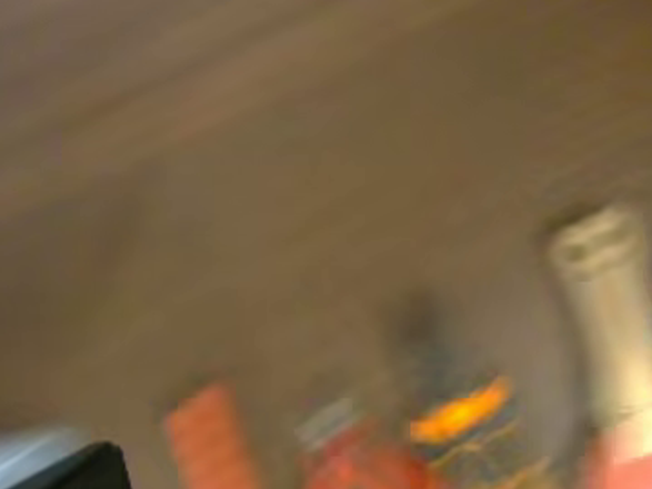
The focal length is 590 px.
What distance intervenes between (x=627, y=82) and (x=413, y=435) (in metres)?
0.24

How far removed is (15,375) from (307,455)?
6.91 inches

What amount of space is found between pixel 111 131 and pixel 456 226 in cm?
21.4

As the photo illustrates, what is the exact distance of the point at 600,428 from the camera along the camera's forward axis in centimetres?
30.6

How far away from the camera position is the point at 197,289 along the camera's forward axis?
0.35 m

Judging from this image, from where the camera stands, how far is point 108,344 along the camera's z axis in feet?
1.17

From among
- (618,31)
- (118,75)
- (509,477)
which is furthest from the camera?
(118,75)

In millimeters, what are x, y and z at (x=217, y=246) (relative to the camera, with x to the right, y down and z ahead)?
(-62, 1, 354)

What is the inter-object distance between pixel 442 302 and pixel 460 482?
99 mm

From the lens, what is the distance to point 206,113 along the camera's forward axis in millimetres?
367

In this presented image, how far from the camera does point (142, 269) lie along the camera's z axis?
1.179ft

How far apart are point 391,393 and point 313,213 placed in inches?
4.42

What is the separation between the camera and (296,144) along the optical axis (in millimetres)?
355

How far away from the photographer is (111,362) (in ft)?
1.16

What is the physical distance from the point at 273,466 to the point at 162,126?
20.9cm

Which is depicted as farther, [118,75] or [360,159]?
[118,75]

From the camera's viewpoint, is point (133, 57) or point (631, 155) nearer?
point (631, 155)

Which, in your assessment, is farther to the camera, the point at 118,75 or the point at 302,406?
the point at 118,75

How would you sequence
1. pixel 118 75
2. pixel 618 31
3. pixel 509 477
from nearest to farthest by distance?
1. pixel 509 477
2. pixel 618 31
3. pixel 118 75

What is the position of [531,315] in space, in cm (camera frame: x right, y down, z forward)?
(11.6, 4.0, 32.0)

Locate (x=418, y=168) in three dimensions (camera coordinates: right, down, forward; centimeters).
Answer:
(5.5, -4.5, 34.2)

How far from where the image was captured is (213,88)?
1.209ft

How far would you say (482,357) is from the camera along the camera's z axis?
12.65 inches
